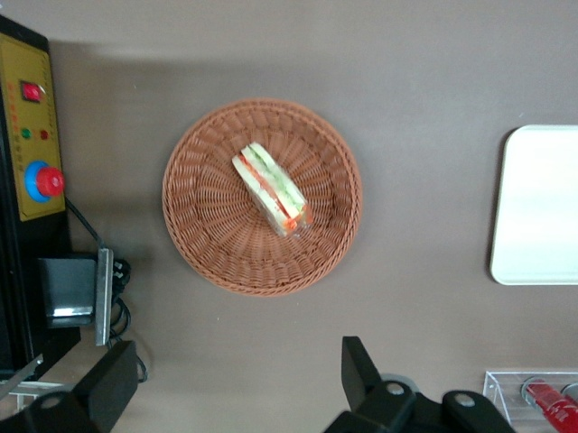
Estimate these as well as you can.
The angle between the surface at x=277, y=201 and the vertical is 51 degrees.
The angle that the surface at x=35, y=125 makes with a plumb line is 3 degrees.
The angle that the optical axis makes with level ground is 79 degrees.
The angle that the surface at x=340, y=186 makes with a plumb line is 30 degrees.
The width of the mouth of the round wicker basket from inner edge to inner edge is 27.5 centimeters.
